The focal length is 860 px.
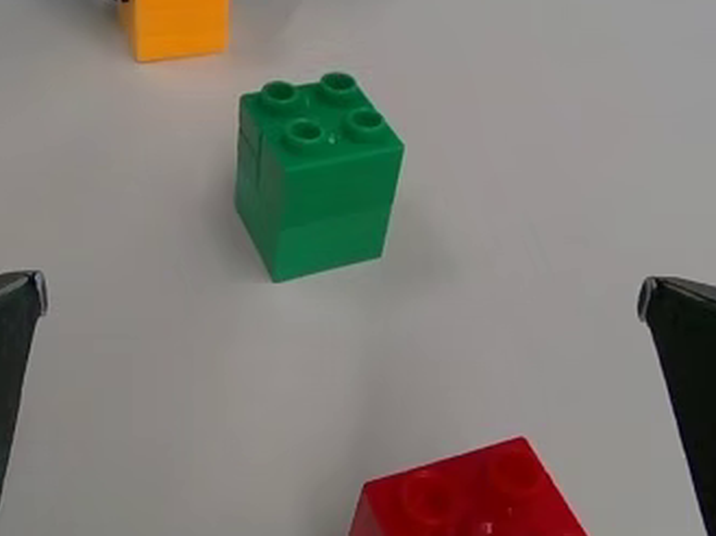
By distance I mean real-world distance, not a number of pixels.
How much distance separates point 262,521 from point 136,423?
3.4 cm

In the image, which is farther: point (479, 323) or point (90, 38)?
point (90, 38)

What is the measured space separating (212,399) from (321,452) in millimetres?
26

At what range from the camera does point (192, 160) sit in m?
0.236

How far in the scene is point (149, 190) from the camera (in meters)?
0.225

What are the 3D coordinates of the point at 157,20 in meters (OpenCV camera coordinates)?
(-0.061, -0.075, 0.255)

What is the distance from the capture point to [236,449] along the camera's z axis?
0.175 m

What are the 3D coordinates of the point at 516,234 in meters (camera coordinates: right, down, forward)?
(0.042, -0.009, 0.233)

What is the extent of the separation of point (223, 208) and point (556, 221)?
0.090 meters

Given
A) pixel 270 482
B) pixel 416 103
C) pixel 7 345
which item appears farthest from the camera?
pixel 416 103

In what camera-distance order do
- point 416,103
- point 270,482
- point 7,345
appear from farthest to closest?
point 416,103 > point 270,482 > point 7,345

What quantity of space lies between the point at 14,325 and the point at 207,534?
83 mm

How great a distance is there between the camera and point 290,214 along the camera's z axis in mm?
193

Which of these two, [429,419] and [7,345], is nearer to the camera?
[7,345]

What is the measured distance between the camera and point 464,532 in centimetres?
13.0

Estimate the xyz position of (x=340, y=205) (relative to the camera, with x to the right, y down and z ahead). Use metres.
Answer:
(-0.004, -0.014, 0.198)

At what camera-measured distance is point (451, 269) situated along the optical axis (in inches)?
8.71

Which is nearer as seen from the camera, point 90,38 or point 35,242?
point 35,242

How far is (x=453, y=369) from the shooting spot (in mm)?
198

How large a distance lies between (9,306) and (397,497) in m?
0.068

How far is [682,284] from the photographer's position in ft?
0.323

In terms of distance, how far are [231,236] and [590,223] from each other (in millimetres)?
98

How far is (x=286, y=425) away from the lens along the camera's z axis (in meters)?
0.181
